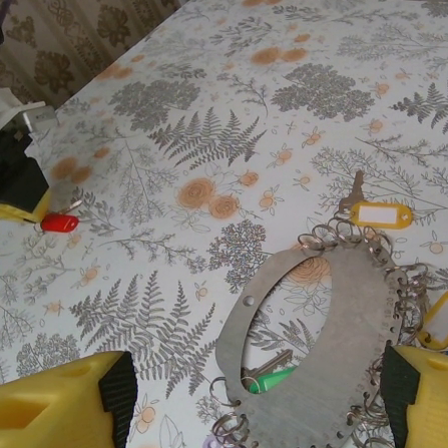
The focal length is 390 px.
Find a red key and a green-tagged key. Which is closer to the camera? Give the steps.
Red key: at (55, 222), depth ≈ 43.7 cm
Green-tagged key: at (267, 381), depth ≈ 27.0 cm
Comparison: 27.0 < 43.7
Closer: green-tagged key
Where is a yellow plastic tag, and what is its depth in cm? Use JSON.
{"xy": [447, 318], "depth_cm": 25.9}
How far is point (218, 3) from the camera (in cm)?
67.2
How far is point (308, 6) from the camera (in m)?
0.57
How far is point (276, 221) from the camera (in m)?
0.35
